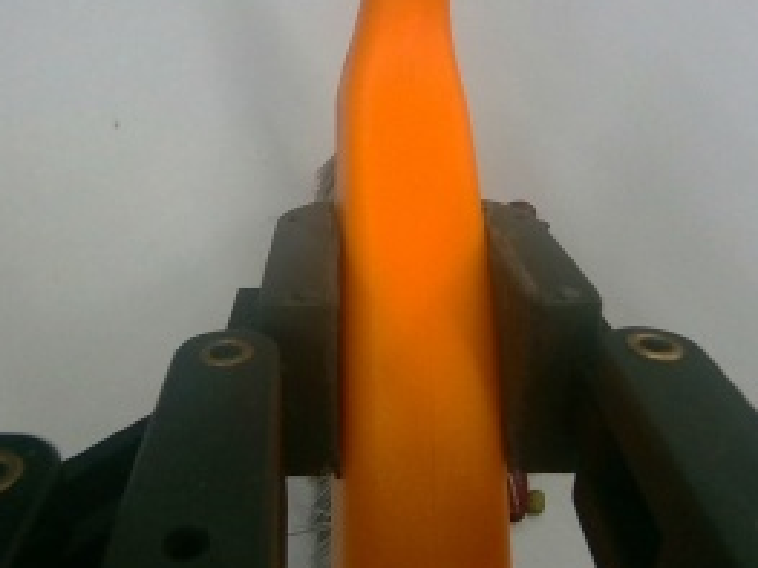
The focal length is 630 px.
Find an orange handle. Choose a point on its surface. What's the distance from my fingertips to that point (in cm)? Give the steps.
Where the fingertips would meet: pixel (405, 310), depth: about 11.2 cm
Orange handle: pixel (422, 529), depth: about 7.9 cm
Ahead = object depth - fingertip depth = 7.9 - 11.2 = -3.3 cm
Right of the fingertips: about -0.1 cm
Down from the fingertips: about 2.5 cm
Distance = sqrt(ahead^2 + right^2 + down^2) = sqrt((-3.3)^2 + (-0.1)^2 + 2.5^2) = 4.1 cm
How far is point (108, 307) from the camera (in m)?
0.172
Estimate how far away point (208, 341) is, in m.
0.077
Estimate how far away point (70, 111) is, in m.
0.200
